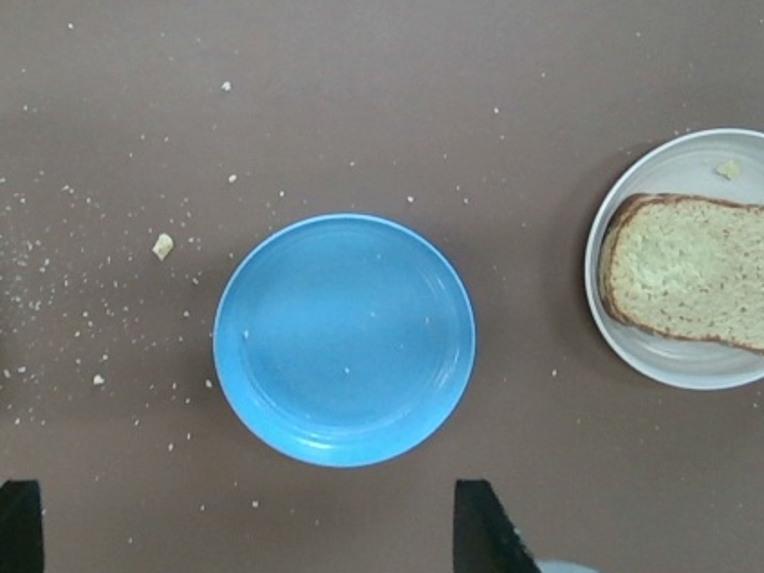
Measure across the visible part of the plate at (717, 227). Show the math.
Actual size ≈ 19.9 cm
Edges: (717, 129), (717, 389)
Size in pixels = 389 − 129 = 260 px
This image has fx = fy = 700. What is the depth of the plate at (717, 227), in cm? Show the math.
Distance from the camera = focal length × actual size / size in pixels = 700 × 19.9 / 260 = 53.6 cm
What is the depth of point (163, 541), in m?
0.578
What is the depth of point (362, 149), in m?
0.530
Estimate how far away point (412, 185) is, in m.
0.533
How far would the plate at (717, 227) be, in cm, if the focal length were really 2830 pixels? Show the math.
Distance from the camera = focal length × actual size / size in pixels = 2830 × 19.9 / 260 = 216.6 cm
